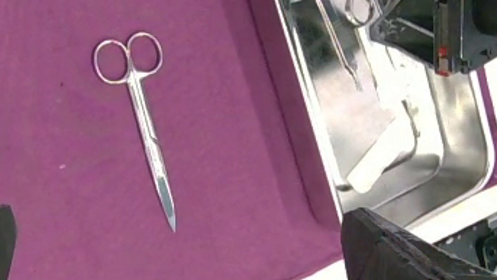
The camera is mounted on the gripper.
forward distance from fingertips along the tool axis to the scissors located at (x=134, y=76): 20.3 centimetres
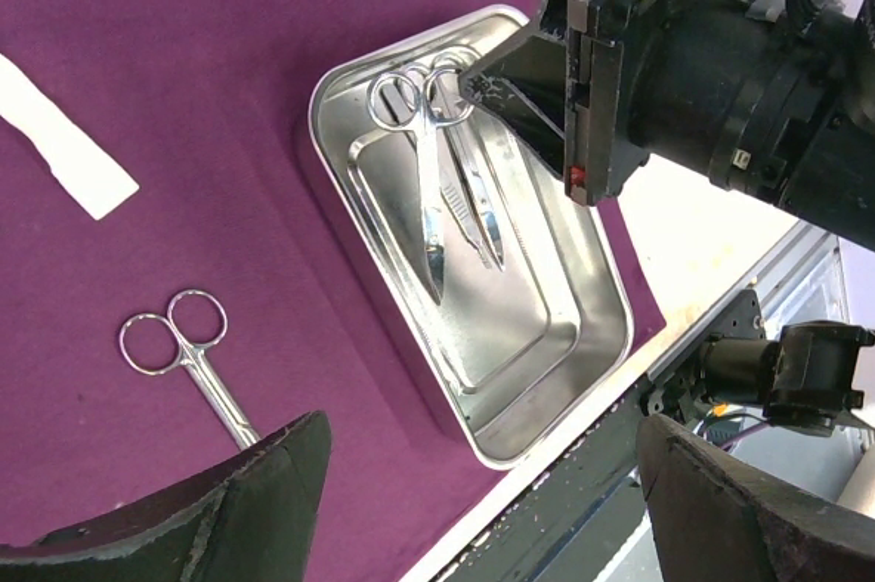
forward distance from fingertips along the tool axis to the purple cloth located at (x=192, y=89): 18.4 centimetres
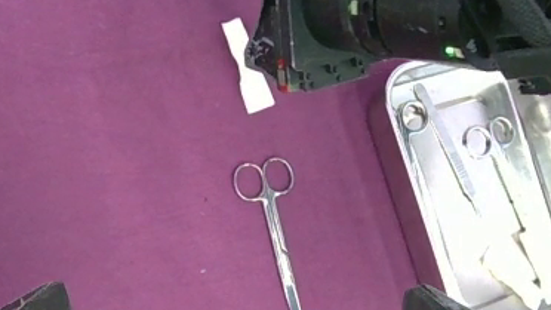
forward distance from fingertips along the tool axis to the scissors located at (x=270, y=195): 22.5 centimetres
